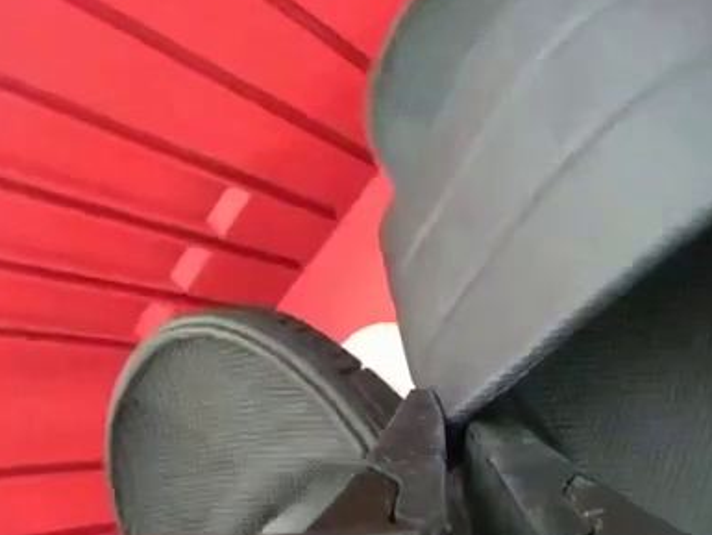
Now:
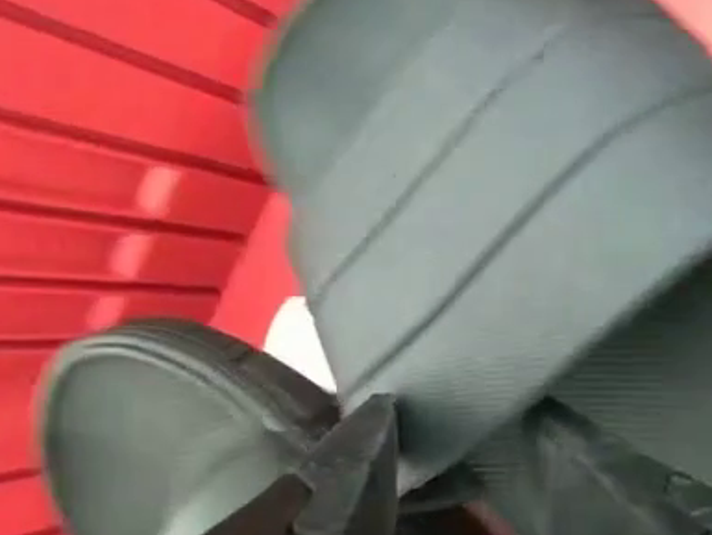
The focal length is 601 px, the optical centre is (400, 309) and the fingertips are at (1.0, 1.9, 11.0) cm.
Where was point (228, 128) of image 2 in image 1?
[305, 159]
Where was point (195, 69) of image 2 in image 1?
[287, 100]
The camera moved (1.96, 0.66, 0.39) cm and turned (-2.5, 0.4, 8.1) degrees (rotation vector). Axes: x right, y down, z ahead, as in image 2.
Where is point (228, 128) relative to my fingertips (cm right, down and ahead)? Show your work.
Match in image 1: (305, 159)
Lens distortion: small
Without the rotation = (305, 159) rotated by (2.5, -0.4, -8.1) degrees = (277, 146)
Disparity in x = 277 - 228 = 49 px
Pixels from centre = 277 - 400 = -123 px
Depth = (focal length × move right - pixels from centre × move ahead) / disparity = (601 × 1.96 - (-123) × 0.39) / 49 = (1177.96 - (-47.97)) / 49 = 1225.93 / 49 = 25.0 cm
Right of the camera = (x - centre x) × depth / focal length = (228 - 400) × 25.0 / 601 = -7.2 cm
Down from the camera = (y - centre y) × depth / focal length = (128 - 309) × 25.0 / 601 = -7.5 cm
Offset = (right, down, depth) - fingertips = (-7.2, -7.5, 25.0) - (1.0, 1.9, 11.0) = (-8.2, -9.4, 14.0) cm
If I closed now, would that point be between the fingertips? no
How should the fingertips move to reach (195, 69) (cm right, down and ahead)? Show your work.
Match in image 1: (287, 100)
Lens distortion: small
Without the rotation = (287, 100) rotated by (2.5, -0.4, -8.1) degrees = (250, 89)
Disparity in x = 250 - 195 = 55 px
Pixels from centre = 250 - 400 = -150 px
Depth = (focal length × move right - pixels from centre × move ahead) / disparity = (601 × 1.96 - (-150) × 0.39) / 55 = (1177.96 - (-58.5)) / 55 = 1236.46 / 55 = 22.5 cm
Right of the camera = (x - centre x) × depth / focal length = (195 - 400) × 22.5 / 601 = -7.7 cm
Down from the camera = (y - centre y) × depth / focal length = (69 - 309) × 22.5 / 601 = -9.0 cm
Offset = (right, down, depth) - fingertips = (-7.7, -9.0, 22.5) - (1.0, 1.9, 11.0) = (-8.7, -10.9, 11.5) cm
If I closed now, would that point be between the fingertips? no
